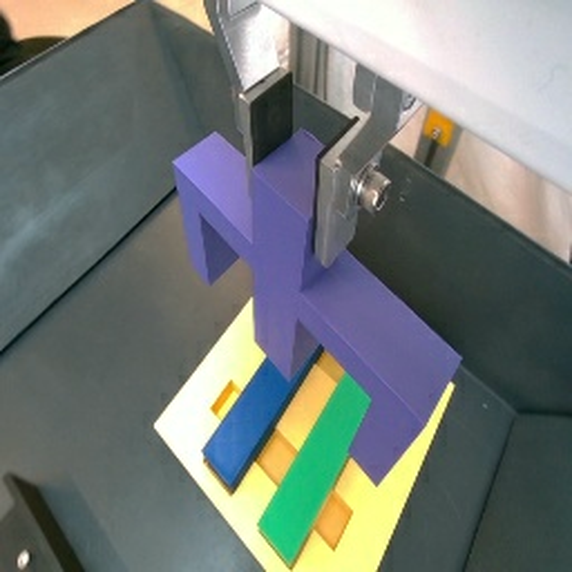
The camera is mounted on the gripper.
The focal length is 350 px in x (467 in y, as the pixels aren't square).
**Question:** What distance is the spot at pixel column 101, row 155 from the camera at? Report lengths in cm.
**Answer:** 51.1 cm

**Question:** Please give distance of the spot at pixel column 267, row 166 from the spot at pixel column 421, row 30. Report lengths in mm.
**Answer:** 79 mm

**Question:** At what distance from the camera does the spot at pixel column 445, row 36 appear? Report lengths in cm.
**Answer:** 6.0 cm

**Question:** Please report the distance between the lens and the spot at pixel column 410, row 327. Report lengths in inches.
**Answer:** 5.6 in

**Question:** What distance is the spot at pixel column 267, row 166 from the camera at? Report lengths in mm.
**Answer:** 136 mm

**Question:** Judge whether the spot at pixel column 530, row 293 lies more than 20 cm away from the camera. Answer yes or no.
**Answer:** Yes

